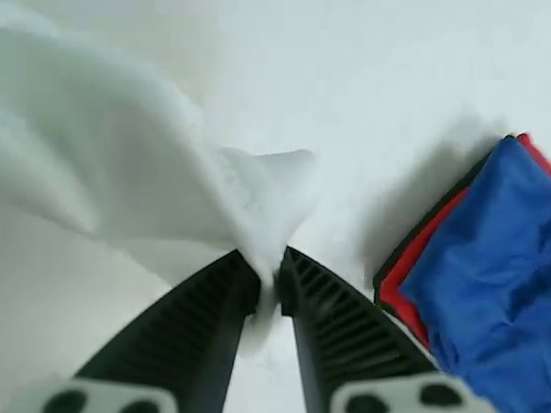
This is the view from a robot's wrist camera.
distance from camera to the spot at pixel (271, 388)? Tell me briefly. 0.285m, roughly.
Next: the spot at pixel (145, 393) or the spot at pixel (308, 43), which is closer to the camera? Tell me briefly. The nearer one is the spot at pixel (145, 393).
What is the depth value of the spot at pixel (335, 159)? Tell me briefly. 0.290m or so.
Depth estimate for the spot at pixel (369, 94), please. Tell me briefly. 0.294m, roughly.
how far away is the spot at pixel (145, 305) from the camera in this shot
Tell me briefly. It's roughly 0.275m from the lens.
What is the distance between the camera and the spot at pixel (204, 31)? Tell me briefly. Roughly 0.280m from the viewpoint.
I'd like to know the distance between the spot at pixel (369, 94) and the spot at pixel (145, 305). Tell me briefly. About 0.192m apart.
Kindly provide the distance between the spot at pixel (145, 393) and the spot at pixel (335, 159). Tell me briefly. Around 0.231m, point to point.
